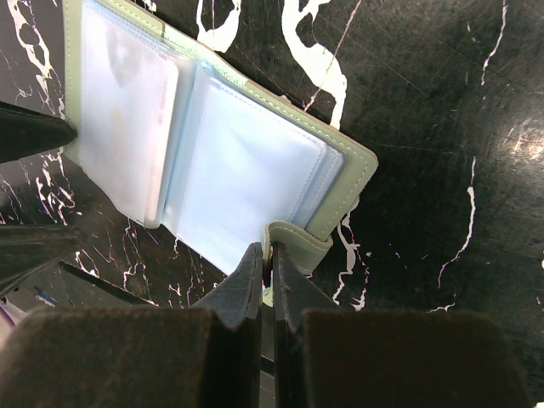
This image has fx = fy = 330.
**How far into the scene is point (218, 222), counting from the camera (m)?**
Around 0.164m.

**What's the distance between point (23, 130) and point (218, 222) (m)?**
Around 0.115m.

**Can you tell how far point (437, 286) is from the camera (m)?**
Around 0.132m.

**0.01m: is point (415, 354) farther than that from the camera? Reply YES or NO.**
YES.

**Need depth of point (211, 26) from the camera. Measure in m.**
Around 0.129m.

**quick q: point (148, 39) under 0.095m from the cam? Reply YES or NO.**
NO.

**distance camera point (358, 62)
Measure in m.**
Around 0.110m.

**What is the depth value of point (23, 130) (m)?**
Around 0.173m.

